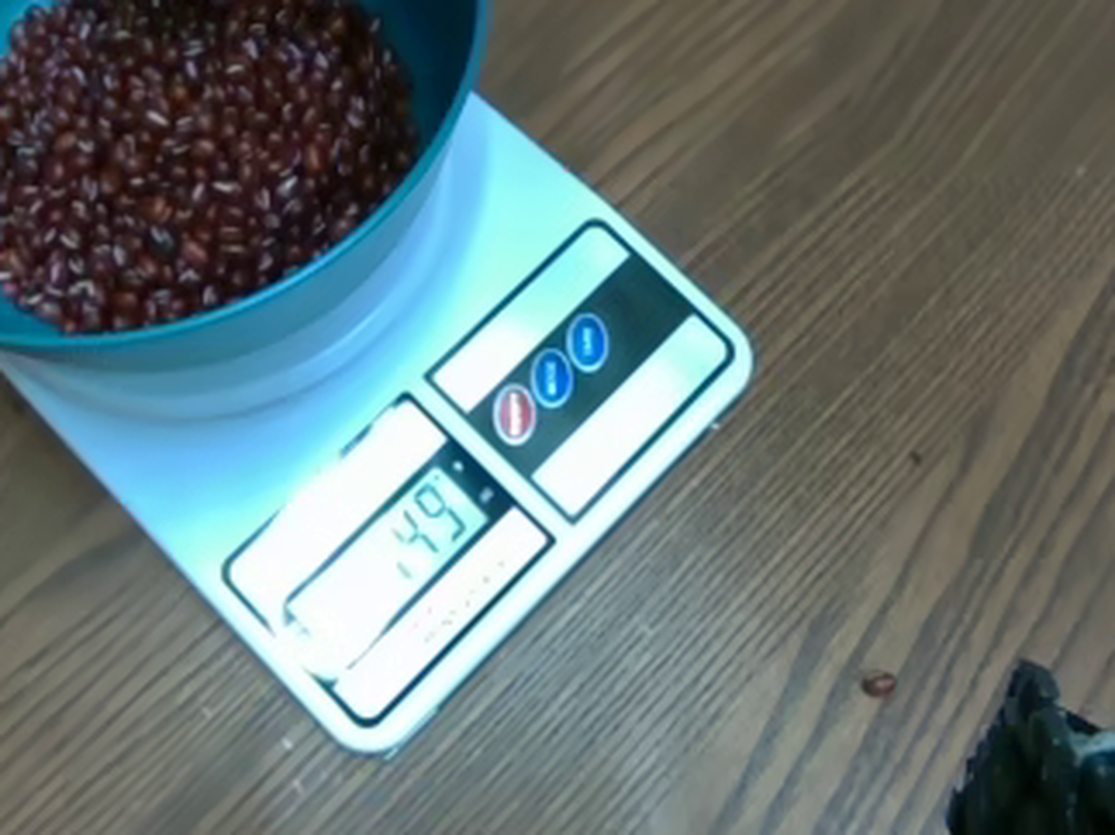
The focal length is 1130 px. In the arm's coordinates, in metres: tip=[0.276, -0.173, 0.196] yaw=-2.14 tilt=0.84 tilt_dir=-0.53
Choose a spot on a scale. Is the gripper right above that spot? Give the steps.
Scale: pixel (371, 474)
Spot straight below the gripper: (480, 790)
Error right in the picture ≈ -0.029 m
Error up in the picture ≈ 0.077 m
Picture right, in the arm's axes = (cos(yaw), sin(yaw)) = (cos(-2.14), sin(-2.14)) = (-0.539, -0.842)
Picture up, in the arm's axes = (-sin(yaw), cos(yaw)) = (0.842, -0.539)
Move = error right * picture right + error up * picture up = -0.029 * (-0.539, -0.842) + 0.077 * (0.842, -0.539) = (0.080, -0.017) m
New position = tip + move = (0.276, -0.173) + (0.080, -0.017) = (0.356, -0.190) m
Length of the move = sqrt(0.080^2 + (-0.017)^2) = 0.082 m
Lined up (within 0.02 m)? 0.082 >= 0.02, so no
